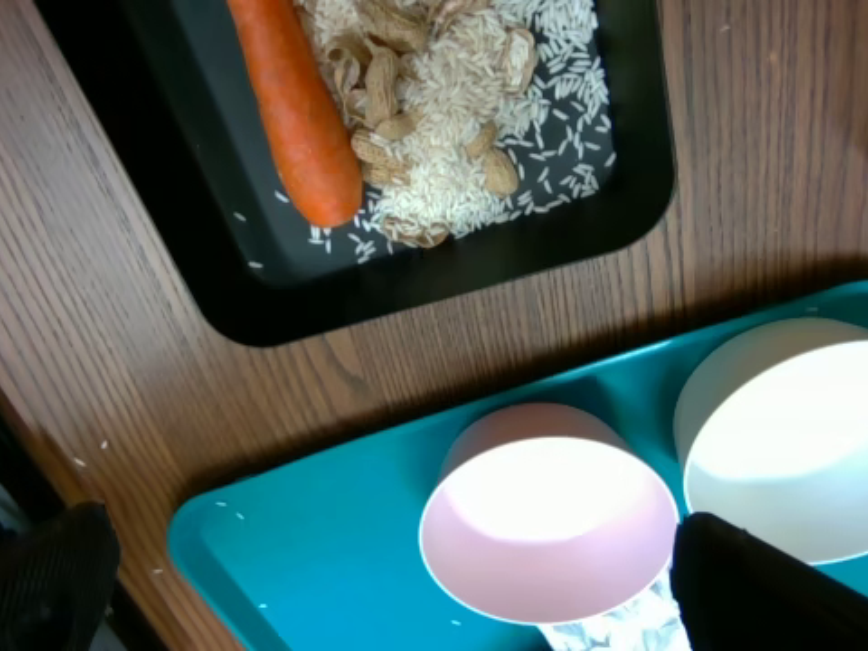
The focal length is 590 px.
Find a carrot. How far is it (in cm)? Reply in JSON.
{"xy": [308, 136], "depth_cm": 21.6}
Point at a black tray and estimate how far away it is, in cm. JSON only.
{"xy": [150, 47], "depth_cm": 22.7}
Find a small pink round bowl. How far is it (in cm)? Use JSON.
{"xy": [548, 523], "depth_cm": 32.4}
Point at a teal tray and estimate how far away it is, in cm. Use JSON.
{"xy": [292, 541], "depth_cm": 34.9}
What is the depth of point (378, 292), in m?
0.252
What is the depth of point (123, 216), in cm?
26.4
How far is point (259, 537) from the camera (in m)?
0.350
